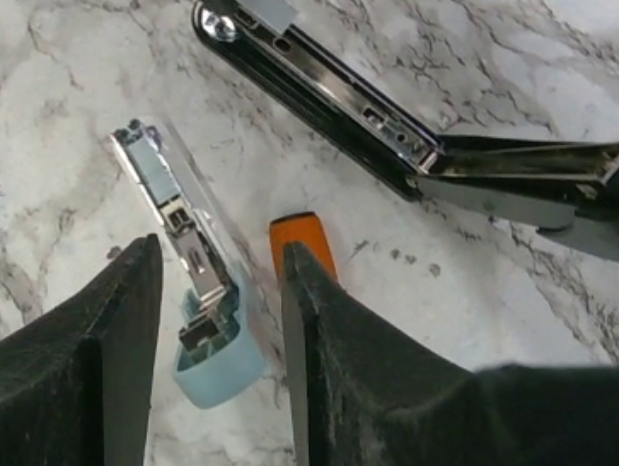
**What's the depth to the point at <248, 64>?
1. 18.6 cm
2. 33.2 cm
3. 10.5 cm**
2.

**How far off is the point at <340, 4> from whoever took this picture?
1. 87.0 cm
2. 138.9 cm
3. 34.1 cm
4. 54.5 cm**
3.

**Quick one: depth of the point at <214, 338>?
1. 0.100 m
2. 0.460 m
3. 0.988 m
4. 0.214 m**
4.

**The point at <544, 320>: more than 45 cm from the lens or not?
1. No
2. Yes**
1.

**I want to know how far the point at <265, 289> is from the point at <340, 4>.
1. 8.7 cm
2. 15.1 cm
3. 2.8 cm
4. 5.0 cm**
2.

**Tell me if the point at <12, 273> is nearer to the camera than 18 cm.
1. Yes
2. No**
2.

